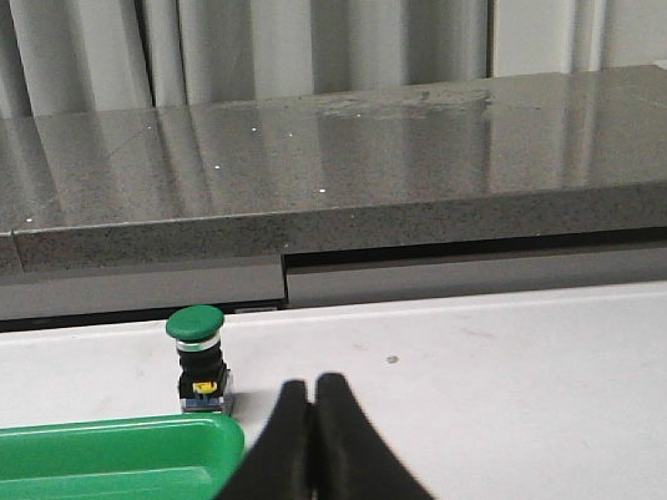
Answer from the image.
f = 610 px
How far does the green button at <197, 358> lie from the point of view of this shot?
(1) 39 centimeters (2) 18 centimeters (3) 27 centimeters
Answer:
1
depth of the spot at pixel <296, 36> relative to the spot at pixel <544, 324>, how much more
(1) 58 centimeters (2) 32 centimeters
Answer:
1
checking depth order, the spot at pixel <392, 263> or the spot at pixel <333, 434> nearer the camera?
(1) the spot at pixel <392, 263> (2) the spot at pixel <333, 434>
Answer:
2
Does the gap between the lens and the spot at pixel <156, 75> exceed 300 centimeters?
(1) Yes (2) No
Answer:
2
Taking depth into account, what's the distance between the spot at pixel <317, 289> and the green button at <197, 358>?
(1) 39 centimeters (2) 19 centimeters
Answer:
2
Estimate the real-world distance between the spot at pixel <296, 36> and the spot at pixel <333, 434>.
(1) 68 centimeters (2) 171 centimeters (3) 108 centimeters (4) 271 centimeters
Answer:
3
